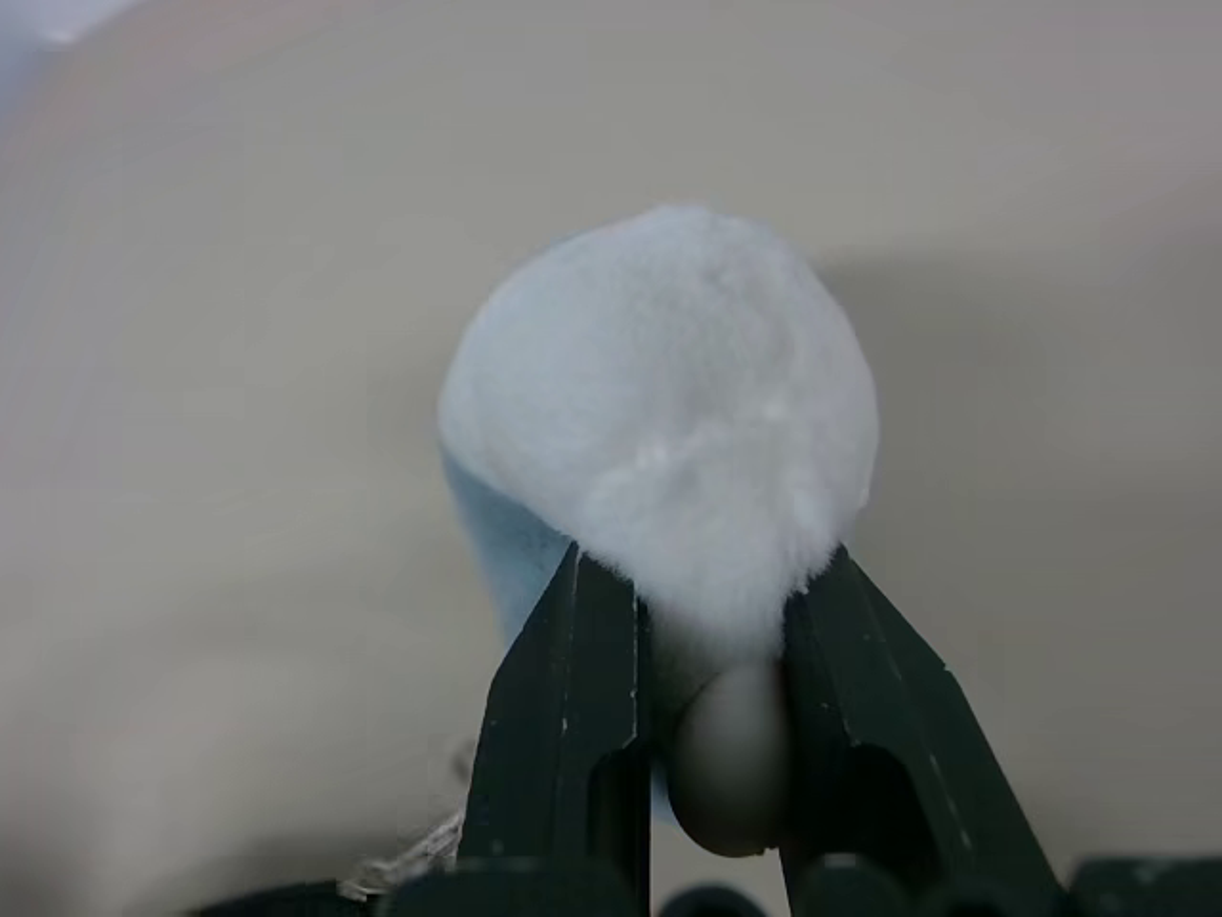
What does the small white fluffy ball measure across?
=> 2.1 in
